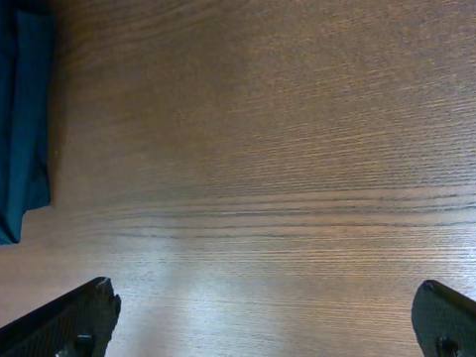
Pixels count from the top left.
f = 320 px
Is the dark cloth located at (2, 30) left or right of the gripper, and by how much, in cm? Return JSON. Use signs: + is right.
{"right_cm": -21.1}
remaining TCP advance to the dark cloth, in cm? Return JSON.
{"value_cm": 20.7}
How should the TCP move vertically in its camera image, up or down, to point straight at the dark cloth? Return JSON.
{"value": "up"}
